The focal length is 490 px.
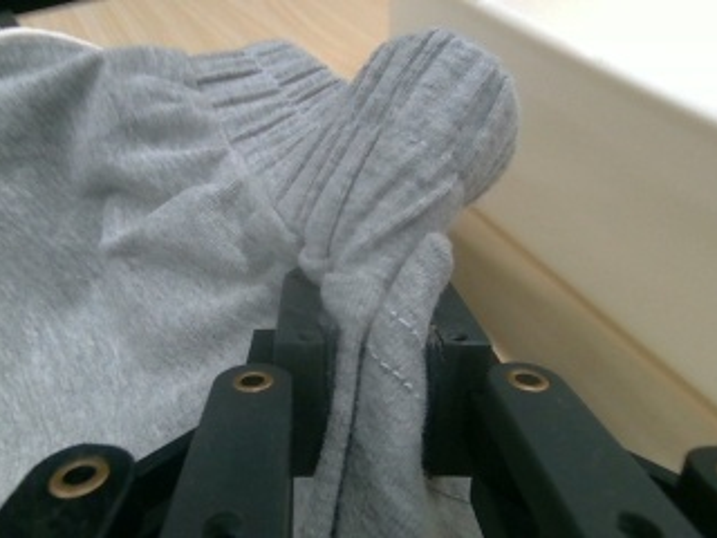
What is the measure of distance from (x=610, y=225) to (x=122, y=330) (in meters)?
0.164

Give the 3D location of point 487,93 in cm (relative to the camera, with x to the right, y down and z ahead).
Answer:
(2.7, -3.7, 10.4)

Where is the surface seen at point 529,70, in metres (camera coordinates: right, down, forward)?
(0.056, -0.065, 0.164)

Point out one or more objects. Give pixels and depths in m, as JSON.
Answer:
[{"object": "ribbed cuff", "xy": [402, 191], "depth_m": 0.097}, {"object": "tub wall", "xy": [648, 211], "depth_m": 0.155}]

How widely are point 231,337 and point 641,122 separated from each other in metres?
0.127

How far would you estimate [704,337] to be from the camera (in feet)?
0.532

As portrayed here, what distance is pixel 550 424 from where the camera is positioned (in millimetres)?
64

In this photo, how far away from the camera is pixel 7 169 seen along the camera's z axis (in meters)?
0.139

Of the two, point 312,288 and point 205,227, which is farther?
point 205,227

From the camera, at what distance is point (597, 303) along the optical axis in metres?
0.196

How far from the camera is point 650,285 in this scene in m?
0.169

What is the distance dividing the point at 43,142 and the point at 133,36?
9.73 inches

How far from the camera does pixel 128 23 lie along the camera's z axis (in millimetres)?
359

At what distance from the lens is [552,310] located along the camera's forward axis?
0.656 ft

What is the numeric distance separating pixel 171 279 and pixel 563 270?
5.93 inches

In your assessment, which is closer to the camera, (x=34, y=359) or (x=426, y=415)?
(x=426, y=415)

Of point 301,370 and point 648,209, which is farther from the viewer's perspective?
point 648,209

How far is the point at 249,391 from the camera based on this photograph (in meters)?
0.066
